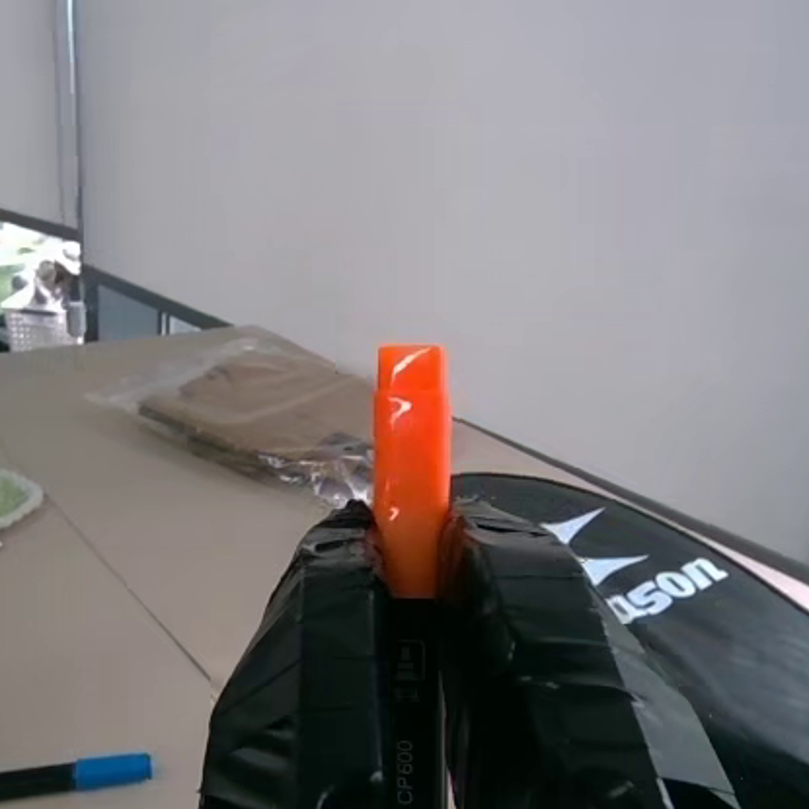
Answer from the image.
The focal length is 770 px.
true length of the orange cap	3 cm
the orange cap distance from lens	9 cm
